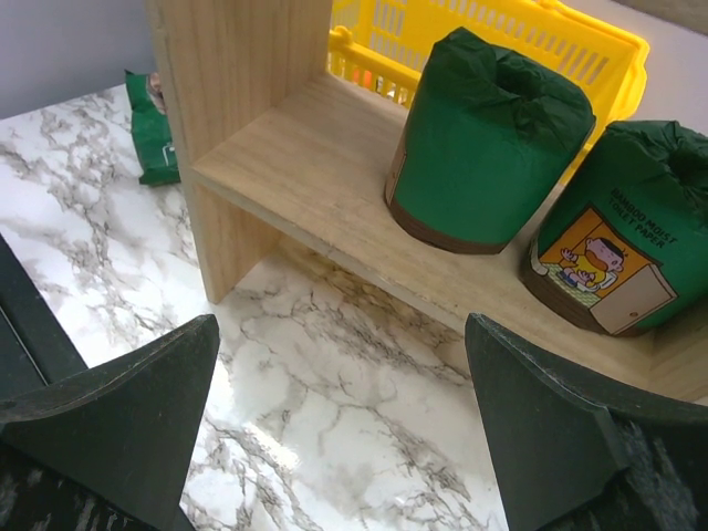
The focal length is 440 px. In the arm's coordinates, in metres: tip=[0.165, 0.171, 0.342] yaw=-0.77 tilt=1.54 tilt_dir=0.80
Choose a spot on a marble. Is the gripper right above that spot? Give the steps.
Marble: at (340, 425)
Where the gripper would land: (297, 503)
Error right in the picture ~ 0.038 m
Error up in the picture ~ 0.074 m
Picture right, in the arm's axes = (cos(yaw), sin(yaw)) = (cos(-0.77), sin(-0.77)) = (0.718, -0.696)
Picture up, in the arm's axes = (-sin(yaw), cos(yaw)) = (0.696, 0.718)
Move = error right * picture right + error up * picture up = 0.038 * (0.718, -0.696) + 0.074 * (0.696, 0.718) = (0.079, 0.027) m
New position = tip + move = (0.165, 0.171) + (0.079, 0.027) = (0.244, 0.198) m
Length of the move = sqrt(0.079**2 + 0.027**2) = 0.083 m
Lined up (within 0.02 m)? 0.083 >= 0.02, so no
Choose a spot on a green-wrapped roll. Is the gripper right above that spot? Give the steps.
Green-wrapped roll: at (498, 126)
Where the gripper would land: (297, 503)
Error right in the picture ~ 0.086 m
Error up in the picture ~ 0.135 m
Picture right, in the arm's axes = (cos(yaw), sin(yaw)) = (cos(-0.77), sin(-0.77)) = (0.718, -0.696)
Picture up, in the arm's axes = (-sin(yaw), cos(yaw)) = (0.696, 0.718)
Move = error right * picture right + error up * picture up = 0.086 * (0.718, -0.696) + 0.135 * (0.696, 0.718) = (0.156, 0.037) m
New position = tip + move = (0.165, 0.171) + (0.156, 0.037) = (0.321, 0.208) m
Length of the move = sqrt(0.156**2 + 0.037**2) = 0.160 m
Lined up (within 0.02 m)? 0.160 >= 0.02, so no
